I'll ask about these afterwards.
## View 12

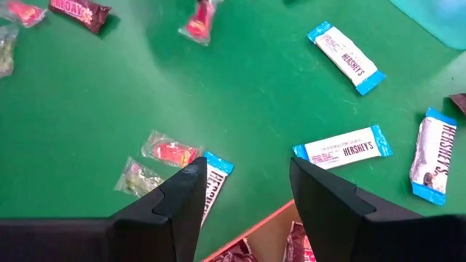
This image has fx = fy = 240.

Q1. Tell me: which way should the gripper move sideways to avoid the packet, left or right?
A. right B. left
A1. B

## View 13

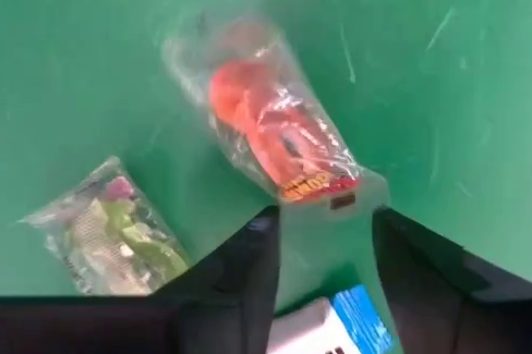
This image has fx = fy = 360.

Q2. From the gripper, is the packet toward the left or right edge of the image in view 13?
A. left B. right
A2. A

